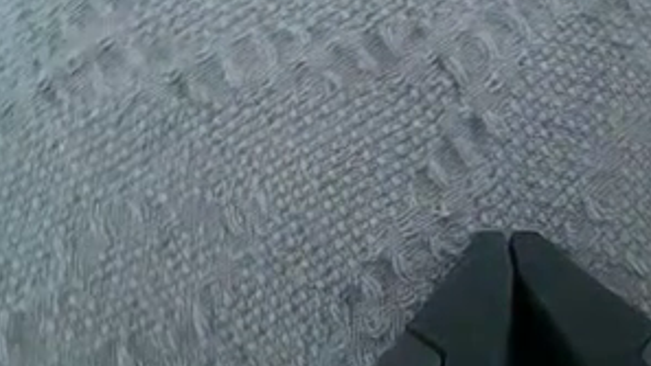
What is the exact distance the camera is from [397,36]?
112 millimetres

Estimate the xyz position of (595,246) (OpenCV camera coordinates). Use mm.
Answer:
(39, 9, 99)

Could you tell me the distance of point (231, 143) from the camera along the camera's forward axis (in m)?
0.116

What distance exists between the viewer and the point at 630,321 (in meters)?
0.072

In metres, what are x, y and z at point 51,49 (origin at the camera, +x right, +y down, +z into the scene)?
(-0.044, -0.022, 0.126)

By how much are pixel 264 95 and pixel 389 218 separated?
0.028 metres

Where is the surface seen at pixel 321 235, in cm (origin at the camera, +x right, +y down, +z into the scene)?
(0.0, 0.8, 11.0)

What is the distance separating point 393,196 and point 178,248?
0.034 m

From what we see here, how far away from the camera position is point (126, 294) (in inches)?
4.54

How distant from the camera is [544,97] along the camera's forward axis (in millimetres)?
104

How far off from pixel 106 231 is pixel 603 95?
3.13 inches

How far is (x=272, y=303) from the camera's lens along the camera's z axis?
0.360 feet

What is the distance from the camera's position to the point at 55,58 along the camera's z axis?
4.95 inches

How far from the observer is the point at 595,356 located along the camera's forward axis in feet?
0.215

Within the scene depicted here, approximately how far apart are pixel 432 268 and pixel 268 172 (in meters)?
0.030

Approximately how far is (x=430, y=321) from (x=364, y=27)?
55 mm

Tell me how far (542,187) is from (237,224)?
4.7cm

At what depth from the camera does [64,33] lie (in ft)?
0.414
